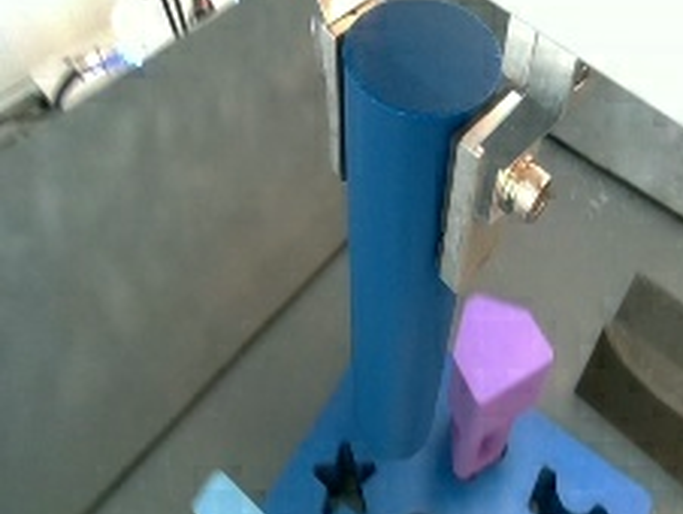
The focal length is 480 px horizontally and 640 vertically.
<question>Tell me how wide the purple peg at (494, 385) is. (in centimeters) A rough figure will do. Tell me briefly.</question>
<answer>The purple peg at (494, 385) is roughly 5 centimeters across.</answer>
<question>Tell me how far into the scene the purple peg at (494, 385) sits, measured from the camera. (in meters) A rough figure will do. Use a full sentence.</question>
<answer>The range from the camera to the purple peg at (494, 385) is 0.26 meters.</answer>
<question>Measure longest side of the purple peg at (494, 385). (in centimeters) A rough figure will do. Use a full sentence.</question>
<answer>The span of the purple peg at (494, 385) along its longest direction is 10 centimeters.</answer>
